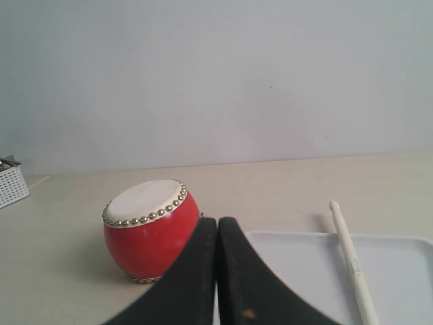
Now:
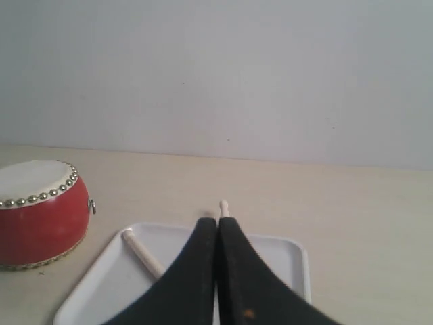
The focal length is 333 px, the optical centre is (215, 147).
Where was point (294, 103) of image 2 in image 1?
[400, 85]
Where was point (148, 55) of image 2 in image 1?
[233, 67]
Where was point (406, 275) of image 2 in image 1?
out of view
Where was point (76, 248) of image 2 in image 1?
hidden
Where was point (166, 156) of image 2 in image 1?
[264, 163]
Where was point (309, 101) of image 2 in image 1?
[418, 80]
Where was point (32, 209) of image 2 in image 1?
[153, 225]
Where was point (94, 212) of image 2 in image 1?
hidden
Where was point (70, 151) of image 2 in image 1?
[176, 169]
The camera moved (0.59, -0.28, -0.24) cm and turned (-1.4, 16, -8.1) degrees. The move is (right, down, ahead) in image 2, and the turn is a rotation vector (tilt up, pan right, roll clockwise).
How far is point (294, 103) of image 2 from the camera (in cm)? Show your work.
In image 1: (400, 85)
Lens distortion: small
With the camera's turn undone = (400, 85) rotated by (1.4, -16, 8.1) degrees = (299, 101)
Parallax in x = 299 - 294 = 5 px, too small to triangulate
Estimated depth ≈ 63.5 cm
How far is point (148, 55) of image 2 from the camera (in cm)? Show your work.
In image 1: (233, 67)
Lens distortion: small
With the camera's turn undone = (233, 67) rotated by (1.4, -16, 8.1) degrees = (151, 53)
Parallax in x = 151 - 148 = 3 px, too small to triangulate
Estimated depth ≈ 63.9 cm
